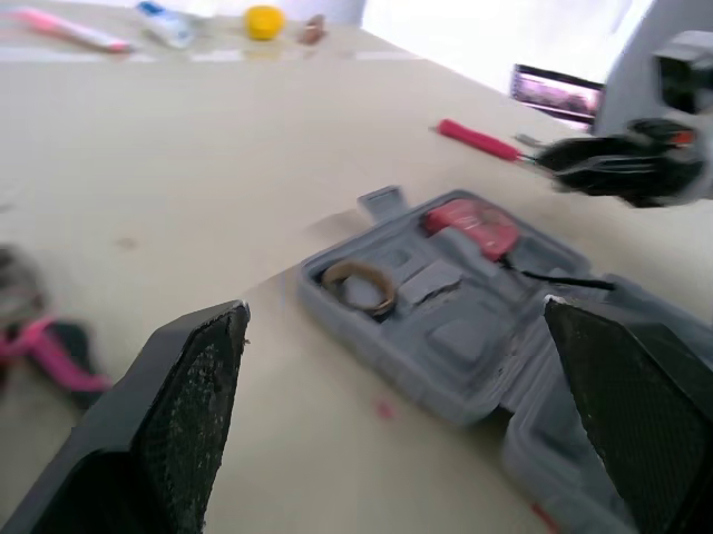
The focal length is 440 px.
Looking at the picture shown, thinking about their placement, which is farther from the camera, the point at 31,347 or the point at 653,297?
the point at 653,297

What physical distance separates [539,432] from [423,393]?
0.164 feet

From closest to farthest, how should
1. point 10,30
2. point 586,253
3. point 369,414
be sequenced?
point 369,414, point 586,253, point 10,30

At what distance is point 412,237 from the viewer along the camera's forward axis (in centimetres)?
29.0

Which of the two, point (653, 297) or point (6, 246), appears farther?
point (653, 297)

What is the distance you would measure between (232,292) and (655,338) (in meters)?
0.184

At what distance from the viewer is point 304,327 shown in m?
0.213

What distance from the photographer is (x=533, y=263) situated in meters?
0.311

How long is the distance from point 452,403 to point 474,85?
694mm

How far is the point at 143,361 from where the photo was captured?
68 millimetres

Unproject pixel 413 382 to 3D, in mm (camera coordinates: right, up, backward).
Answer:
(23, -50, -194)

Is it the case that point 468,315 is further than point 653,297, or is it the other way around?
point 653,297

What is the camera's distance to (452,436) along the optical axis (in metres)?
0.188

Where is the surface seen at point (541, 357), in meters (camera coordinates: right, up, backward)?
(0.090, -0.044, -0.218)

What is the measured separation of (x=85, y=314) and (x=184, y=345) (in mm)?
144

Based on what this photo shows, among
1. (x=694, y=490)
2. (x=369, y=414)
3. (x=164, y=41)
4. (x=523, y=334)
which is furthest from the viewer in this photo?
(x=164, y=41)

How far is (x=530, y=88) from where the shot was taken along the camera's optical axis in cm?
98.9

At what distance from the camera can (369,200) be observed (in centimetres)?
28.9

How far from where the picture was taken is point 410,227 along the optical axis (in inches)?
11.77

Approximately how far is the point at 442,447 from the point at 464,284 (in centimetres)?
11.1

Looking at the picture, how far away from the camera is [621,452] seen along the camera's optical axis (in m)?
0.076

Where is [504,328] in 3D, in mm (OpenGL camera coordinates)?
(80, -33, -244)

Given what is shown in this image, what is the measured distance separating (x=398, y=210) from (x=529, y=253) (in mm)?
106
